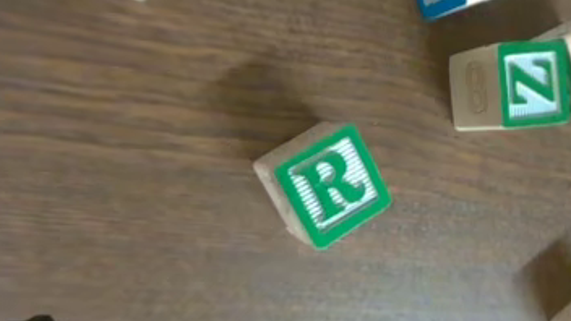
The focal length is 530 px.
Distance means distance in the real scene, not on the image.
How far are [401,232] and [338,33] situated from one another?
83 mm

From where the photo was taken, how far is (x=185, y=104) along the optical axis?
18.8cm

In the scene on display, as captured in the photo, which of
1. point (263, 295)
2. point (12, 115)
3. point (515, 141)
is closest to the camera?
point (12, 115)

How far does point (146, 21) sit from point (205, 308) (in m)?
0.102

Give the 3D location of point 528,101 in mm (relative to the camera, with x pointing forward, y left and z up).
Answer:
(185, -88, 22)

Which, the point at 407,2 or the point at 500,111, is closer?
the point at 500,111

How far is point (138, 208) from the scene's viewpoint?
0.185 metres

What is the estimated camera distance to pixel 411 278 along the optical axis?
211mm

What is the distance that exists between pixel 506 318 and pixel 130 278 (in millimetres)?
156

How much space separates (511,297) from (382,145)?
9.1 cm

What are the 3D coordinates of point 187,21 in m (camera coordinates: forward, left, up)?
(0.187, 0.034, 0.048)

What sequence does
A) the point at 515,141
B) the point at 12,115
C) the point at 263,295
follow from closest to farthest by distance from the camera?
the point at 12,115
the point at 263,295
the point at 515,141

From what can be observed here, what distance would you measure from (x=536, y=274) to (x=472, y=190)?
51mm

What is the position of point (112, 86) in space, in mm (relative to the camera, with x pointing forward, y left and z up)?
(182, 57, 25)

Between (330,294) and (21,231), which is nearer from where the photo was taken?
(21,231)

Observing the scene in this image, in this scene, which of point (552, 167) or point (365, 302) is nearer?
point (365, 302)

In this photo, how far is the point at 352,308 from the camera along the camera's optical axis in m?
0.205

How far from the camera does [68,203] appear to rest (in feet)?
0.588

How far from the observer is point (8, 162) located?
0.573ft

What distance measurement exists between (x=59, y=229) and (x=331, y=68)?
0.361 feet

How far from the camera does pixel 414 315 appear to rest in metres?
0.211

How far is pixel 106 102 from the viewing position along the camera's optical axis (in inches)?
7.14

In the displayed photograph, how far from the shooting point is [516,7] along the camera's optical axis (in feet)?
0.721
